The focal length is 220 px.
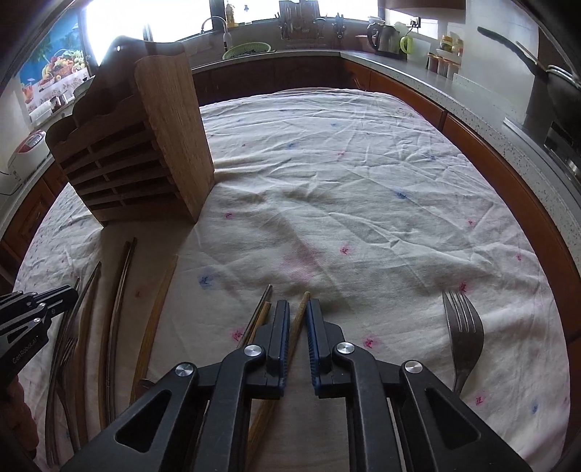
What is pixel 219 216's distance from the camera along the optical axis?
0.573ft

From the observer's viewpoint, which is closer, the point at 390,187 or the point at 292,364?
the point at 292,364

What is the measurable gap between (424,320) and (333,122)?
0.27m

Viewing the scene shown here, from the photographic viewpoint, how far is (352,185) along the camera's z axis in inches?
7.31

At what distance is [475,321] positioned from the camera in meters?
0.10

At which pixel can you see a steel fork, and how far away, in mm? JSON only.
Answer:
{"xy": [463, 327], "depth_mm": 102}

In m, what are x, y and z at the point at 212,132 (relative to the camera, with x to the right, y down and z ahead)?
(-0.121, -0.171, 0.280)

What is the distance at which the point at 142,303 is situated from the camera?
0.13m

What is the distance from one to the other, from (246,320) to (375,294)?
78 millimetres

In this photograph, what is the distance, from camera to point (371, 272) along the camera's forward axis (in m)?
0.14

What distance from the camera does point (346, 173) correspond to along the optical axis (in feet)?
0.65

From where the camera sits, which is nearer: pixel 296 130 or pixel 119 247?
pixel 119 247

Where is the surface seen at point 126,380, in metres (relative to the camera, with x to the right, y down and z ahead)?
(-0.111, 0.086, 0.097)

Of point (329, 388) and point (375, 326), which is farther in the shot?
point (375, 326)

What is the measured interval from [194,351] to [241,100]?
427mm

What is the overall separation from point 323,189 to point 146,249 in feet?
0.52

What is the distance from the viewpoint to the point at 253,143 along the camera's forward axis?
9.55 inches

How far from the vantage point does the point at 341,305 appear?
126 mm

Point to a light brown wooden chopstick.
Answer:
(303, 301)
